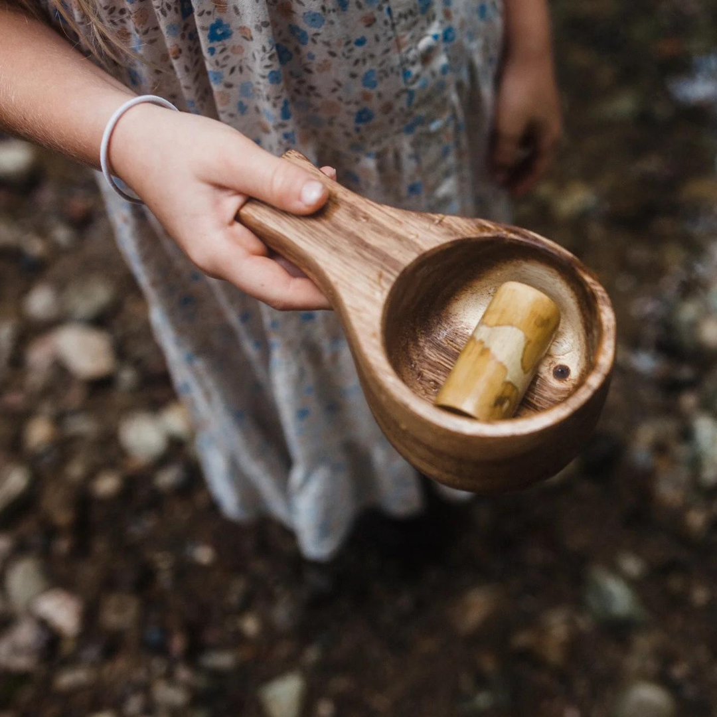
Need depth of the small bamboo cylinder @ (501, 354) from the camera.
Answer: Approximately 473 millimetres.
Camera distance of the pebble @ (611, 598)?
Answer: Depth: 847 millimetres.
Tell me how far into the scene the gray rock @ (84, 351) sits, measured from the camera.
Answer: 1049 millimetres or so.
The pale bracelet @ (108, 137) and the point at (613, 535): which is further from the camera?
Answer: The point at (613, 535) is more distant.
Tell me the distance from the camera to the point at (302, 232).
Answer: Looks like 474 millimetres.
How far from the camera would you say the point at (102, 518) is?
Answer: About 941 millimetres.
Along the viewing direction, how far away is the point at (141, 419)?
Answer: 1005 millimetres, roughly.
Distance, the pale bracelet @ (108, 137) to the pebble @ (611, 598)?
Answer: Roughly 565 millimetres in a straight line.
